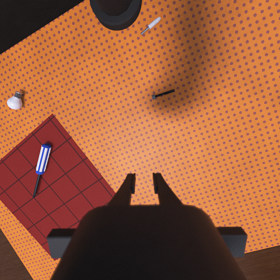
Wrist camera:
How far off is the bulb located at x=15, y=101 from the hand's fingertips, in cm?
32.9 cm.
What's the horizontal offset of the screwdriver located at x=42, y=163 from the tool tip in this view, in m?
0.224 m left.
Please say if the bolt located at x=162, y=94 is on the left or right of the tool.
Right.
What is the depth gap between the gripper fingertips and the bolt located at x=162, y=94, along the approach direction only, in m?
0.169 m.
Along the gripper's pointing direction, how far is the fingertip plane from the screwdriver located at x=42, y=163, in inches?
6.9 in.
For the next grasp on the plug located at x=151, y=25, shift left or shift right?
Right.
